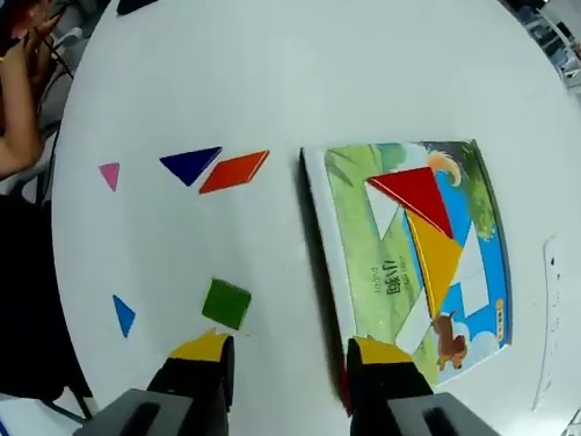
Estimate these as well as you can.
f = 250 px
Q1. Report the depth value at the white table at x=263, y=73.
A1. 20.8 cm.

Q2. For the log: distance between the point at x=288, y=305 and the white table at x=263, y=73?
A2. 21.0 cm.

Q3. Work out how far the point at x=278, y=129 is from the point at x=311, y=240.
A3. 9.6 cm.

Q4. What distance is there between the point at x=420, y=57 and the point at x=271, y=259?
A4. 29.0 cm.

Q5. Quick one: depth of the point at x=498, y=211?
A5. 16.2 cm.

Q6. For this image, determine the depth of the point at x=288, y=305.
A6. 17.3 cm.

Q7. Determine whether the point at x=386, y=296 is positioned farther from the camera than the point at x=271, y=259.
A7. No.

